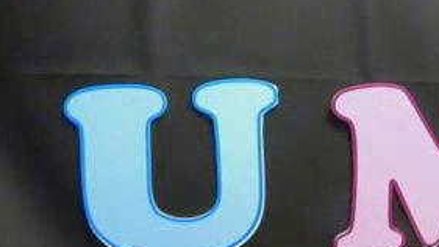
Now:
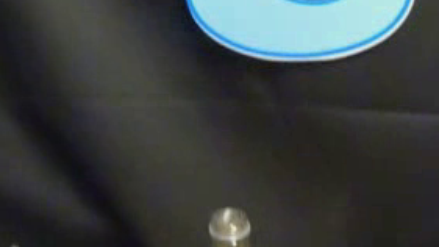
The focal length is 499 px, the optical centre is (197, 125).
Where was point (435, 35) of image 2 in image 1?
[280, 238]
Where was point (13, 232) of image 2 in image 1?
out of view
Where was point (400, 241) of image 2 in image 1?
out of view
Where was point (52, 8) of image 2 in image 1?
out of view
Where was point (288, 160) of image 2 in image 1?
out of view
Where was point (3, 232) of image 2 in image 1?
out of view
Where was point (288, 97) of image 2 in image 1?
out of view
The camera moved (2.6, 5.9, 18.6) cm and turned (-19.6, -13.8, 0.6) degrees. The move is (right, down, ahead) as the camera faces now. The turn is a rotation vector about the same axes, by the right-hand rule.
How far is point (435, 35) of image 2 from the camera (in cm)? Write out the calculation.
Match in image 1: (280, 238)
Lens distortion: too large to triangulate
Depth by eye ≈ 51.5 cm
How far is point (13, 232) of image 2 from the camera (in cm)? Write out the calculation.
Match in image 1: out of view, so can't triangulate
Depth by eye ≈ 77.5 cm
